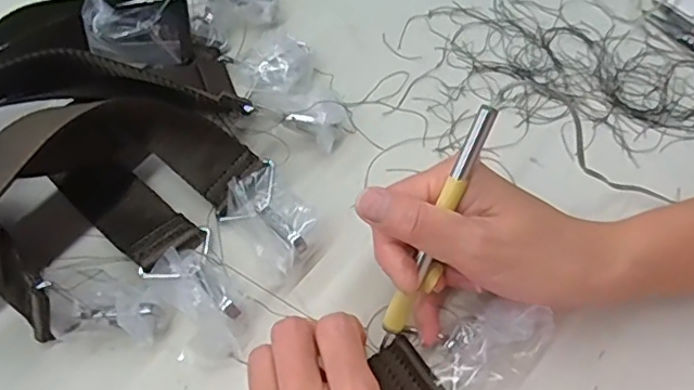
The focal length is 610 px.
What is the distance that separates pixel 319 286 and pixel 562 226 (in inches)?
5.40

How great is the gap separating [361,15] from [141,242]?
22.5 cm

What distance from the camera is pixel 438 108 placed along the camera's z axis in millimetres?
404

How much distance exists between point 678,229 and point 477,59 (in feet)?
0.591

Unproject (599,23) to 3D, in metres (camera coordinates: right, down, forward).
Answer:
(0.179, -0.122, 0.436)

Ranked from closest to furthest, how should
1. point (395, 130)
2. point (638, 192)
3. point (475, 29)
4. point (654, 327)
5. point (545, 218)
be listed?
point (545, 218) → point (654, 327) → point (638, 192) → point (395, 130) → point (475, 29)

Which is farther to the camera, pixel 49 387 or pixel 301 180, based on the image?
pixel 301 180

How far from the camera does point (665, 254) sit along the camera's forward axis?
0.979 feet

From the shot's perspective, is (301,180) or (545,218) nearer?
(545,218)

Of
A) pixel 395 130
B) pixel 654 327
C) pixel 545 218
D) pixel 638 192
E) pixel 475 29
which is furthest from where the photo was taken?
pixel 475 29

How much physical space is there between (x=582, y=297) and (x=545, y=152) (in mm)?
120

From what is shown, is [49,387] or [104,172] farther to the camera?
[104,172]

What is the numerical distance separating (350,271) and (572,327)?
125 mm

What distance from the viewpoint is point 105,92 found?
362 millimetres

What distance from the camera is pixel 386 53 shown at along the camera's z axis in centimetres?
43.0

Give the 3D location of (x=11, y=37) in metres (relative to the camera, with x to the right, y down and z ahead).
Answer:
(-0.206, -0.097, 0.376)

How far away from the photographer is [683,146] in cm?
38.5

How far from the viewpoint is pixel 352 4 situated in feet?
1.485

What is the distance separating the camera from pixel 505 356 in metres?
0.315

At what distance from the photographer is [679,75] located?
41.0cm

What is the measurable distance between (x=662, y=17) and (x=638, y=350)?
24.6cm

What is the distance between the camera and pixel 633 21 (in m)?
0.436

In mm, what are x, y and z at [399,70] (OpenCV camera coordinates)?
(36, -85, 421)
